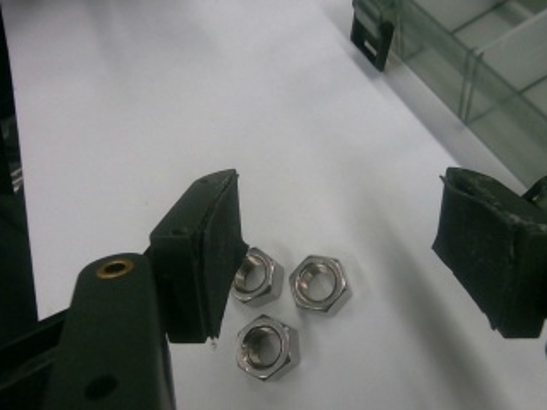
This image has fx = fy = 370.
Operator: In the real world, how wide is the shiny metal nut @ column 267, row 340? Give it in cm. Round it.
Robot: 2 cm
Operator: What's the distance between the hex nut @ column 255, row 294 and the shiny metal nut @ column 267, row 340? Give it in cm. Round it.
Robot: 2 cm
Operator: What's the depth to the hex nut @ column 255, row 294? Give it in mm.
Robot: 139 mm
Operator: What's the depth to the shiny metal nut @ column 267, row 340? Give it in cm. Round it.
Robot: 14 cm
